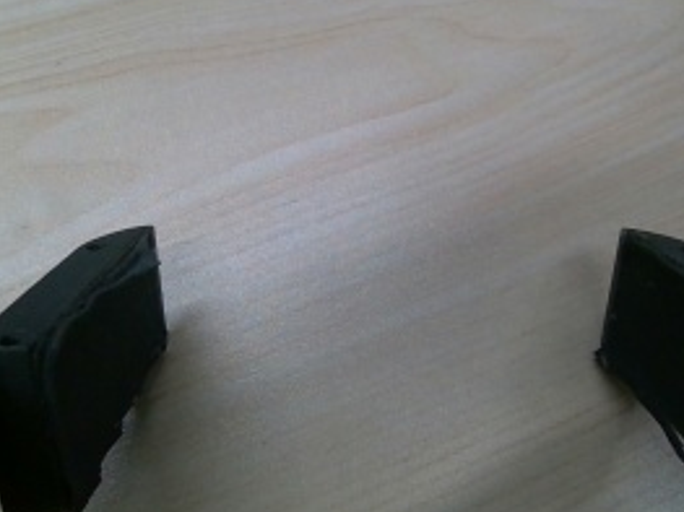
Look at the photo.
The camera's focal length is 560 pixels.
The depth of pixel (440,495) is 4 inches.
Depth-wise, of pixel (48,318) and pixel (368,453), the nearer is pixel (48,318).
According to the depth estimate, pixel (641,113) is 5 inches from the camera.
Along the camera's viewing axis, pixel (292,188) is 5 inches out.
